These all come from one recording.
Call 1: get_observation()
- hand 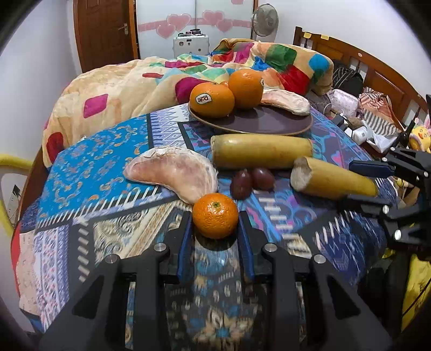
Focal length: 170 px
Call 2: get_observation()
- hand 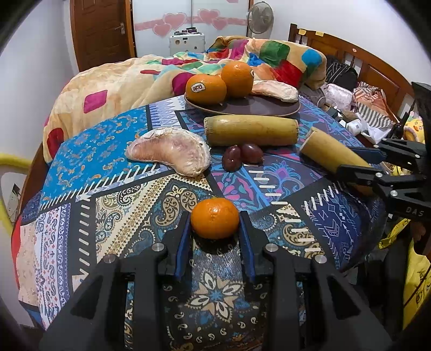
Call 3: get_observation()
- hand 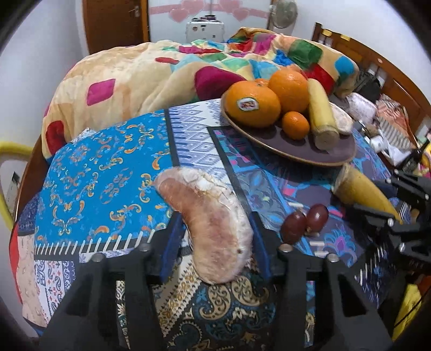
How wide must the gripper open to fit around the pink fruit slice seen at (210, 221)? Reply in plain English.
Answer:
A grasp on the pink fruit slice seen at (210, 221) requires a jaw opening of about 4 centimeters.
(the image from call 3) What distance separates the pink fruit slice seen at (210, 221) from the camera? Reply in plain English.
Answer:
The pink fruit slice seen at (210, 221) appears at a camera distance of 11 centimeters.
